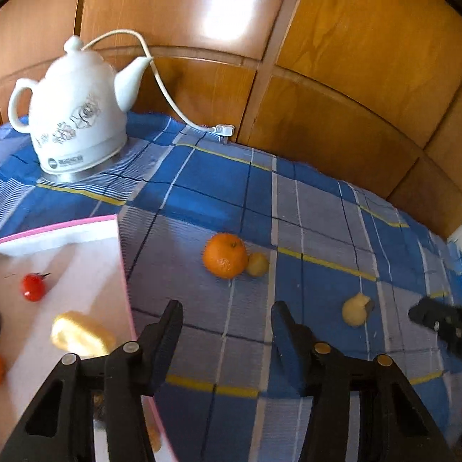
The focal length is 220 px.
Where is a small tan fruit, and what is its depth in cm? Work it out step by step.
Position in the image: (258, 265)
Opposite edges: (255, 276), (261, 253)
Size in the image = √((261 - 255)² + (276 - 253)²) = 24 px
Real size ≈ 2.4 cm
Depth = focal length × real size / size in the image = 220 × 2.4 / 24 = 22.0 cm
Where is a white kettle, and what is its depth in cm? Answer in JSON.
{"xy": [81, 103], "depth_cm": 16.8}
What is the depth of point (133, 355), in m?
0.068
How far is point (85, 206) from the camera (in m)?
0.215
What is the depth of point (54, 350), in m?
0.124
